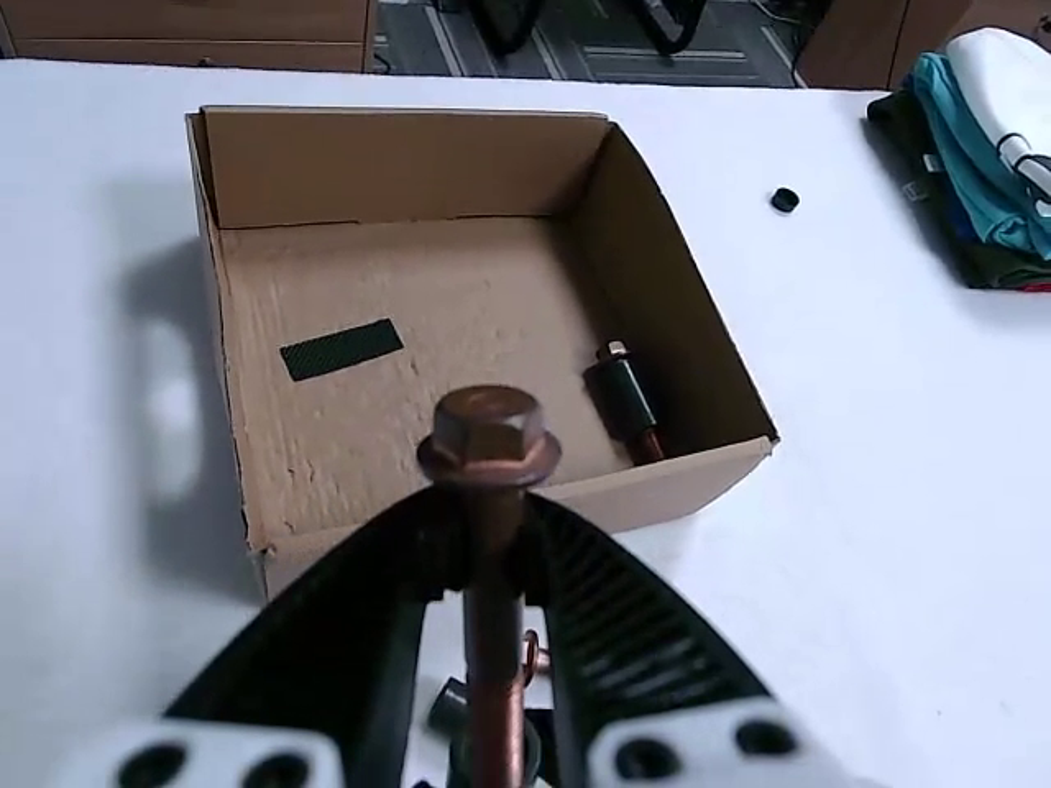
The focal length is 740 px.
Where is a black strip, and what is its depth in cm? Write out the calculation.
Location: (340, 348)
Edge pixels: (287, 365), (397, 334)
Size in the image = √((397 - 287)² + (365 - 334)²) = 114 px
Real size ≈ 5.1 cm
Depth = focal length × real size / size in the image = 740 × 5.1 / 114 = 33.1 cm
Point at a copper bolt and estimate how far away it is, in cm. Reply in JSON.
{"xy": [488, 440], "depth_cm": 10.1}
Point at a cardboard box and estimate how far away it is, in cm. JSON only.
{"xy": [682, 352], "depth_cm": 34.6}
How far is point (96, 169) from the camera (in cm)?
35.1
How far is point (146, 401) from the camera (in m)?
0.297
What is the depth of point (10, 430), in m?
0.278
